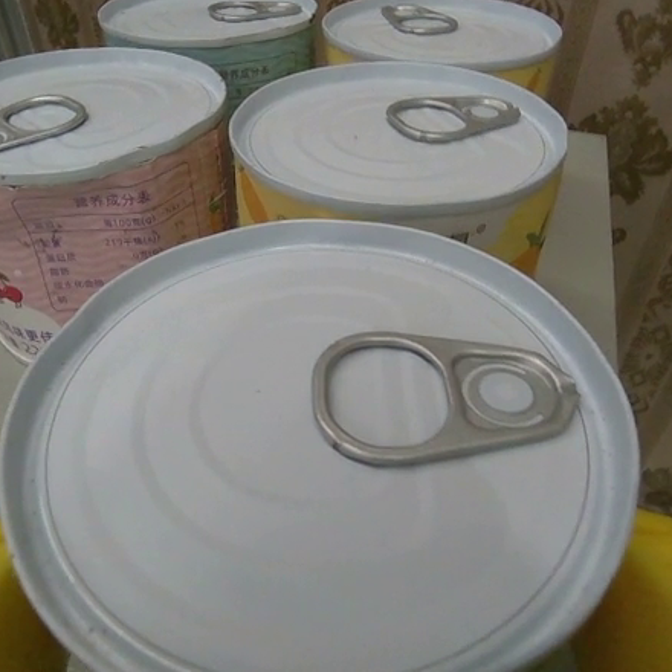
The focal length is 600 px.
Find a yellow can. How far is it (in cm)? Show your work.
Position in the image: (506, 38)
Edges: (324, 18), (555, 53)
Span in pixels = sqrt((555 - 324)^2 + (53 - 18)^2) = 234 px
Actual span ≈ 7.3 cm
Depth = focal length * actual span / span in pixels = 600 * 7.3 / 234 = 18.7 cm
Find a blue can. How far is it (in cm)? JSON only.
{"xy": [248, 29], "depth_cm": 19.3}
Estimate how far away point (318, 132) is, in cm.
13.4
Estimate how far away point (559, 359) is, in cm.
7.7
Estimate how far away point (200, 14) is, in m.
0.208
